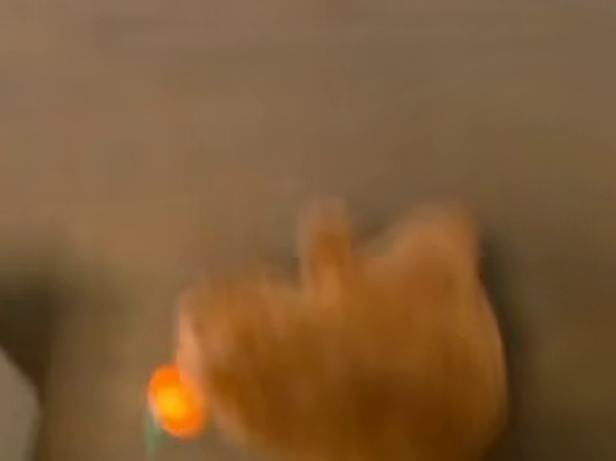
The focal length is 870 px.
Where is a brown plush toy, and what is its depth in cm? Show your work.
Position in the image: (341, 363)
Endpoints: (178, 355), (502, 355)
Size in the image = 502 - 178 = 324 px
Real size ≈ 10.9 cm
Depth = focal length · real size / size in the image = 870 · 10.9 / 324 = 29.3 cm
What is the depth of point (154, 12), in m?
0.48
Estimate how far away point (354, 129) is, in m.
0.42
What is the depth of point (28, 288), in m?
0.39
